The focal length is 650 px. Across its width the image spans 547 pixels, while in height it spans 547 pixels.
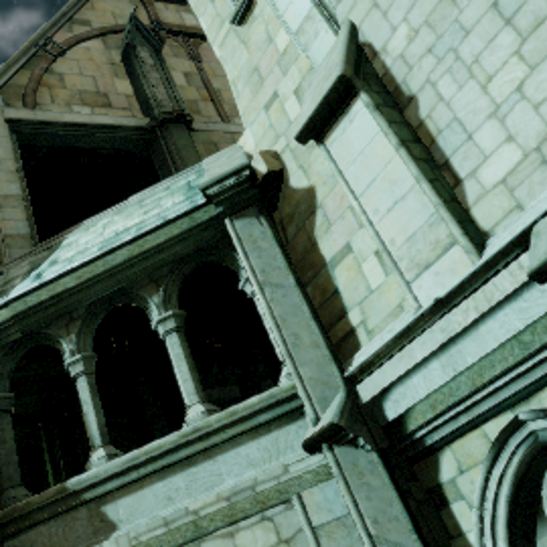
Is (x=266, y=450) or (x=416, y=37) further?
(x=266, y=450)

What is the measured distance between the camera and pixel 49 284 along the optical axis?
886 cm

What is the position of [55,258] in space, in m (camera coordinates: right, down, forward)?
(-3.45, -0.27, 9.85)

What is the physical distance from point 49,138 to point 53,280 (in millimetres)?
5616

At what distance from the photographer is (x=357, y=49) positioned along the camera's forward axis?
7238 mm

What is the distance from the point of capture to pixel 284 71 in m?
8.61

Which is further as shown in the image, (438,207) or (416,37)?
(416,37)

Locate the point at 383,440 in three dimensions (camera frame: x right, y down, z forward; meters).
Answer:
(1.02, 1.58, 6.97)

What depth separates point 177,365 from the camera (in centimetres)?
850

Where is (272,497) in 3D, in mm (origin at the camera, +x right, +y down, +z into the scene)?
(-84, 2293, 7355)

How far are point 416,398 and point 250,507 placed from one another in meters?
2.18

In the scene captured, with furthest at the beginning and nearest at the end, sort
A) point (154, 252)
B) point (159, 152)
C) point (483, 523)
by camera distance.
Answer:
1. point (159, 152)
2. point (154, 252)
3. point (483, 523)

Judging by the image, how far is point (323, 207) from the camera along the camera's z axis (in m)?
7.97

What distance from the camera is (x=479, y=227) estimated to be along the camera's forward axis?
6.14 m

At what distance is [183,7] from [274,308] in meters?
14.5

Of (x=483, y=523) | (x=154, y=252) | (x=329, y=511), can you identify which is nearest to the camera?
(x=483, y=523)

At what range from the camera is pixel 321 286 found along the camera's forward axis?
8012 mm

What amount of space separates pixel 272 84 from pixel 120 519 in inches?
230

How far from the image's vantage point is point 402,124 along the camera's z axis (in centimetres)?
667

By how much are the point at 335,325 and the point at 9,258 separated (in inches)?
242

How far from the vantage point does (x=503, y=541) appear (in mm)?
6429

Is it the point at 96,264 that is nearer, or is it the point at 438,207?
the point at 438,207

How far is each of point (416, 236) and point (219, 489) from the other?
3636 mm
